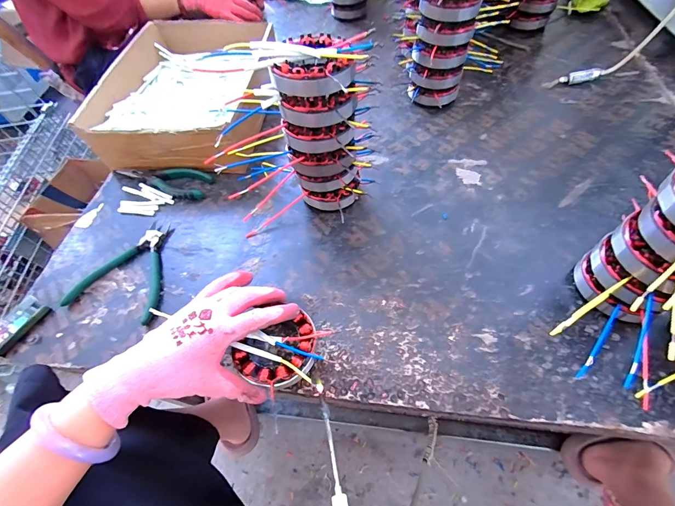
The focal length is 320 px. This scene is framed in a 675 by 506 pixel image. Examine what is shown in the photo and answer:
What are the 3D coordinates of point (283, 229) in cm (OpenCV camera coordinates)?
(-7.5, -3.3, 45.3)

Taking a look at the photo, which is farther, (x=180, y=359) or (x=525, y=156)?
(x=525, y=156)

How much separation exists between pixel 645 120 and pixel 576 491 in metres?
0.74

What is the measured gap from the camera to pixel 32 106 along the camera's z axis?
3.605 ft

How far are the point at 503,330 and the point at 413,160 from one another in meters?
0.28

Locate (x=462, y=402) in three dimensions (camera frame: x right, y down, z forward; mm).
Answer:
(122, 146, 318)

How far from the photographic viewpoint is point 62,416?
0.819 feet

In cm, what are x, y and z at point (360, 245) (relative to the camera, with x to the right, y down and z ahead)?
(3.0, -1.0, 43.0)

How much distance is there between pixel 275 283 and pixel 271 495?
0.61 metres

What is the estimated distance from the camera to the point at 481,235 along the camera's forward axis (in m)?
0.42

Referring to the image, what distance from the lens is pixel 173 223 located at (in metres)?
0.47

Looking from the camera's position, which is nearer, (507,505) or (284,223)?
(284,223)

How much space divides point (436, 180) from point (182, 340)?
392 millimetres

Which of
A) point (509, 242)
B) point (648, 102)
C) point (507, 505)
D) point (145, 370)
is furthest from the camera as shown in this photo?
point (507, 505)

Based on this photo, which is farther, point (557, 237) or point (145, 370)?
point (557, 237)

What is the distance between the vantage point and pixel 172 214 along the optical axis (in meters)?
0.47

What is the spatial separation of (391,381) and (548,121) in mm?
502

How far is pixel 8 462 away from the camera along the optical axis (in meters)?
0.24

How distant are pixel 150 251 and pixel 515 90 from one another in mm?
670

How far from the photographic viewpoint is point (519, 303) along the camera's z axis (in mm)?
369

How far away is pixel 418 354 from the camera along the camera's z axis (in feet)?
1.14

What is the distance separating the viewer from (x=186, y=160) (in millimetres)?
502

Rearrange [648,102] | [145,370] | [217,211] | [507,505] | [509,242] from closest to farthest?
1. [145,370]
2. [509,242]
3. [217,211]
4. [648,102]
5. [507,505]
